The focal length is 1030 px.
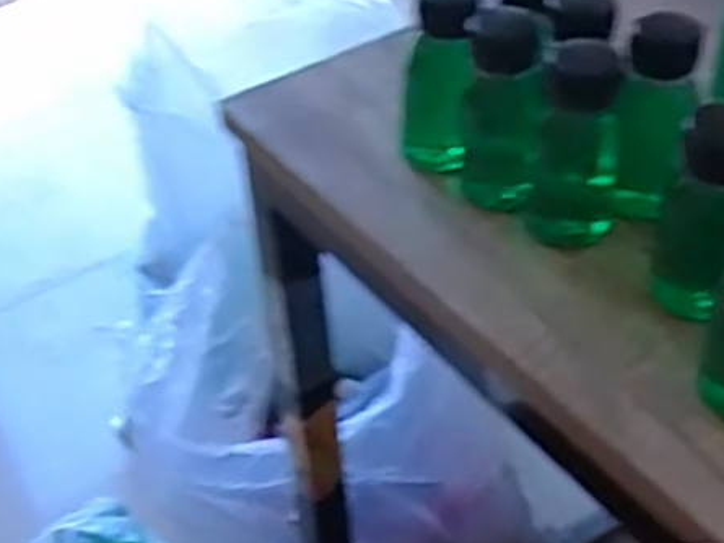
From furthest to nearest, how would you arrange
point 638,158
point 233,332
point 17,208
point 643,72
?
1. point 17,208
2. point 233,332
3. point 638,158
4. point 643,72

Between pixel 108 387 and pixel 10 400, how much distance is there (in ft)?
0.541

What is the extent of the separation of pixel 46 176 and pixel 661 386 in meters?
1.435

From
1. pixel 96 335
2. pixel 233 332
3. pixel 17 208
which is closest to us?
pixel 233 332

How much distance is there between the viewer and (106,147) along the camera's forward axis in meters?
1.613

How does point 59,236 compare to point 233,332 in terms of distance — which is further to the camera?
point 59,236

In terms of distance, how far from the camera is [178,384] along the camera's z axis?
2.886ft

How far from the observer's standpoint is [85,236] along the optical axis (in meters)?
1.612

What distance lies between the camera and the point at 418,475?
35.17 inches

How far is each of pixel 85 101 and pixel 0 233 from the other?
0.267 meters

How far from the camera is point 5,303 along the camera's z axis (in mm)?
1607

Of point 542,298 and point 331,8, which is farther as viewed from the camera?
point 331,8

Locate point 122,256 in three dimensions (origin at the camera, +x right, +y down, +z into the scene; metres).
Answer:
(-0.366, -0.024, 1.580)

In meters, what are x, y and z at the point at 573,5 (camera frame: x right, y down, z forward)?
(0.097, -0.122, 0.470)

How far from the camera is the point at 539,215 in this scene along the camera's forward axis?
49.7cm

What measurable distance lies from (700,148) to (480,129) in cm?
13.3

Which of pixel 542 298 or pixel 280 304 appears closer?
pixel 542 298

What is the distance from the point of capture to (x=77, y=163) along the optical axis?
1.660 metres

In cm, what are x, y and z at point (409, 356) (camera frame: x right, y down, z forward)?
(4.1, 7.4, 89.3)

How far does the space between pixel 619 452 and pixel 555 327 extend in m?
0.068

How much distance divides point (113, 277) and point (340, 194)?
3.607 feet

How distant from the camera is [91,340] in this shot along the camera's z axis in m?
1.537

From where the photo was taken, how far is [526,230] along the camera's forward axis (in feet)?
1.631
